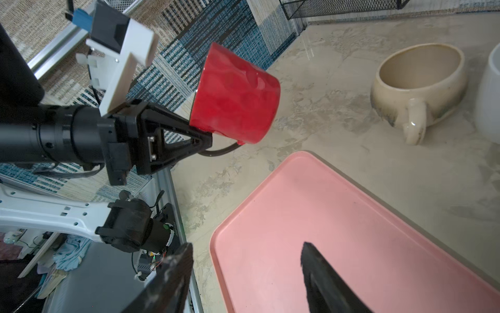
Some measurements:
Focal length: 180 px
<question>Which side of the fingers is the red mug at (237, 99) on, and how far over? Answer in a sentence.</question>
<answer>The left/right displacement of the red mug at (237, 99) relative to the tool tip is 8 millimeters left.</answer>
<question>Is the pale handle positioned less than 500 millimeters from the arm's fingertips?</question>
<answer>yes</answer>
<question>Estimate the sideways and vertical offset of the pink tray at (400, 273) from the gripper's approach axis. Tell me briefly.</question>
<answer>Move the gripper 180 millimeters right and 120 millimeters down.</answer>
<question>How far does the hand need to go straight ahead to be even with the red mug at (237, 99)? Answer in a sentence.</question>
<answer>In the gripper's forward direction, the gap from the tips to the red mug at (237, 99) measures 118 millimeters.</answer>
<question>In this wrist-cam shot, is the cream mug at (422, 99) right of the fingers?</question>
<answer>yes</answer>
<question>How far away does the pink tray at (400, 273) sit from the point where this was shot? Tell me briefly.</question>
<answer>The pink tray is at a depth of 204 millimeters.</answer>
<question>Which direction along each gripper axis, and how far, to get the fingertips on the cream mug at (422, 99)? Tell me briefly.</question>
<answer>Move 221 millimeters right, 46 millimeters up and 159 millimeters forward.</answer>
